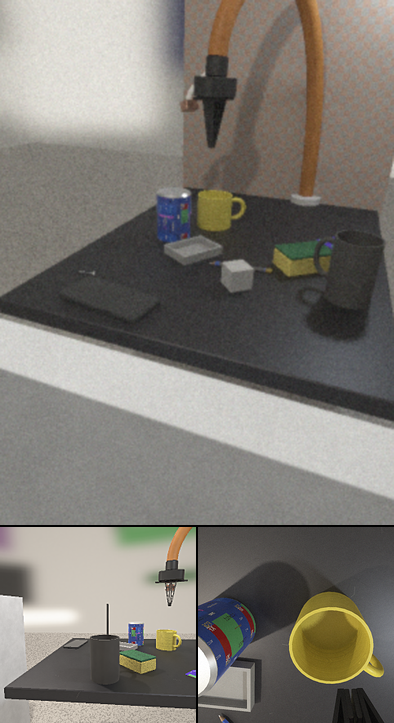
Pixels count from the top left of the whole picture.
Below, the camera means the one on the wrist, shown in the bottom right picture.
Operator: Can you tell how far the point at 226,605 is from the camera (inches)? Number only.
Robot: 9.8
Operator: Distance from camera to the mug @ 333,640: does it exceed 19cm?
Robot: yes
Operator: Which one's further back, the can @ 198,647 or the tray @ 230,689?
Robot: tray
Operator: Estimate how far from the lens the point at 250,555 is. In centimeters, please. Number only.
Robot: 25.7
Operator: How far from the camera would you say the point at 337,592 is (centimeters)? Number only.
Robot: 25.3
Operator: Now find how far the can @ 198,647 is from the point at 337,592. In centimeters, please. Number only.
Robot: 16.1
